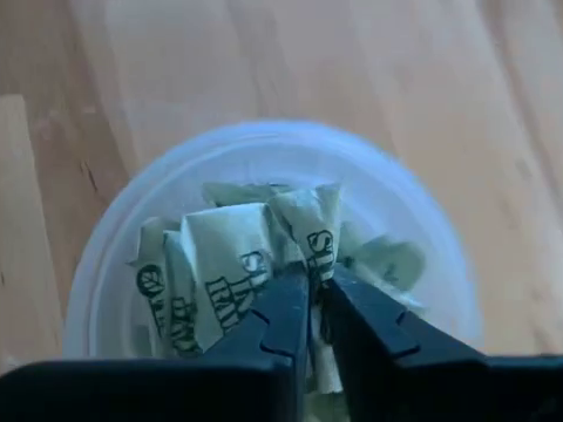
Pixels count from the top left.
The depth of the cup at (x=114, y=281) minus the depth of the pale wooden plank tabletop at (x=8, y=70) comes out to -8.1 centimetres.
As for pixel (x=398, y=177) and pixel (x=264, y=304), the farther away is pixel (x=398, y=177).
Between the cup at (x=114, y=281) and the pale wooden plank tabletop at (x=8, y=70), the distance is 14.6 centimetres.
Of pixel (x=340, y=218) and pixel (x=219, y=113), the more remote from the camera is pixel (x=219, y=113).
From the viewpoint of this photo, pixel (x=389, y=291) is 10.4 centimetres away.
